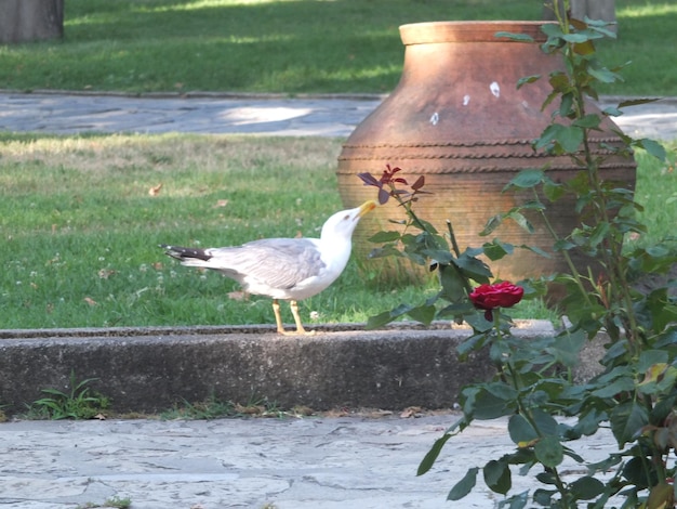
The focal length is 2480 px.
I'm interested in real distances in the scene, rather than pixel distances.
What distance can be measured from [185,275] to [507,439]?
4.84m

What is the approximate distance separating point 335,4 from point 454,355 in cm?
4488

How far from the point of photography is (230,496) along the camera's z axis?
283 inches

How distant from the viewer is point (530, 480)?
7.40m

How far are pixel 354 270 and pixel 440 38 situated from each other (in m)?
1.60

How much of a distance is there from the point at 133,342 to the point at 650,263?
4.91 m

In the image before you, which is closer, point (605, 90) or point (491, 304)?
point (491, 304)

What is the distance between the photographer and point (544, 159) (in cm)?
1147

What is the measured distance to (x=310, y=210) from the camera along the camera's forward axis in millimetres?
16984

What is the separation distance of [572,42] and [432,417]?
5164 mm

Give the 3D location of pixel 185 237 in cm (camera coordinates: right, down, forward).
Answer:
(-92, -10, 1494)

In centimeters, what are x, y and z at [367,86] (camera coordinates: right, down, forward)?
(43, -253, 3734)

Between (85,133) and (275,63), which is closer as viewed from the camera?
(85,133)

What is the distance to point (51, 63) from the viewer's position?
40.3m

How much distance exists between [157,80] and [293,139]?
1419 cm

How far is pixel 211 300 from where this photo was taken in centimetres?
1203

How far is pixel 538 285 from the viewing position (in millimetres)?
4758

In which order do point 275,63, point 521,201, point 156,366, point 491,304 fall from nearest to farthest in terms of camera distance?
point 491,304, point 156,366, point 521,201, point 275,63

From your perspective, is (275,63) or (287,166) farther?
(275,63)

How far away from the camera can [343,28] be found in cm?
4647

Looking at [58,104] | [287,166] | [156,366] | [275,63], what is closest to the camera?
[156,366]

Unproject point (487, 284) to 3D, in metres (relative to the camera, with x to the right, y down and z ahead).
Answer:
(0.28, 0.06, 4.68)

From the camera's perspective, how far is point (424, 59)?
12.4 metres
